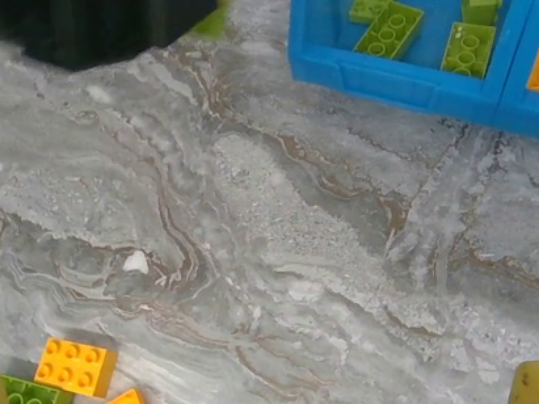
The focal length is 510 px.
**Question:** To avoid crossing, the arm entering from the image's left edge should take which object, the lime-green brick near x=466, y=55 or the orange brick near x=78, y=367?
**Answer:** the orange brick

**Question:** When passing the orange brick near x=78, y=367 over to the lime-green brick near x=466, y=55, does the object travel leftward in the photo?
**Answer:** no

